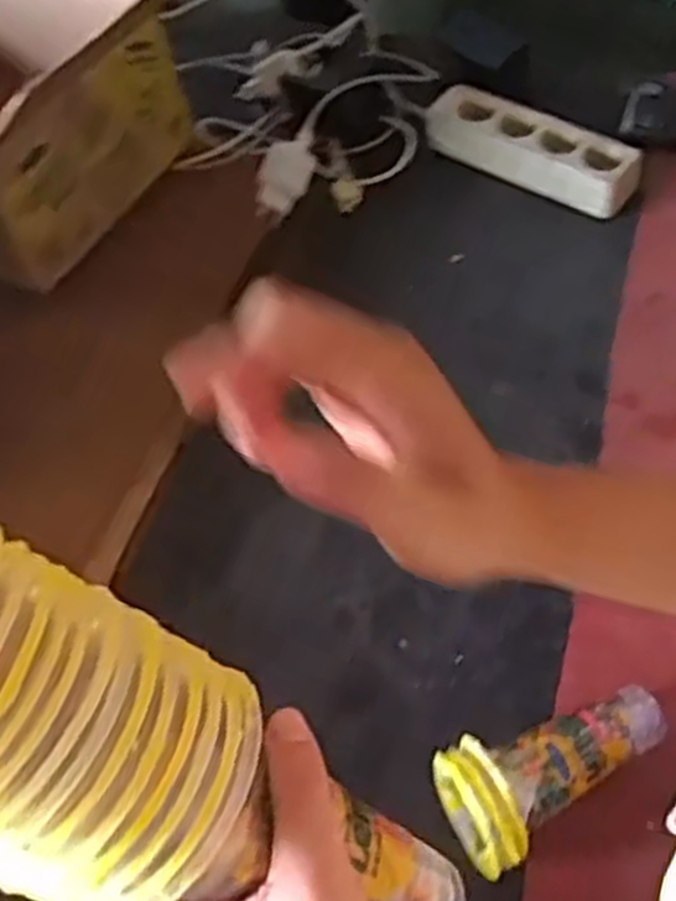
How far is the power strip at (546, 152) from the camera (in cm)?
86.0
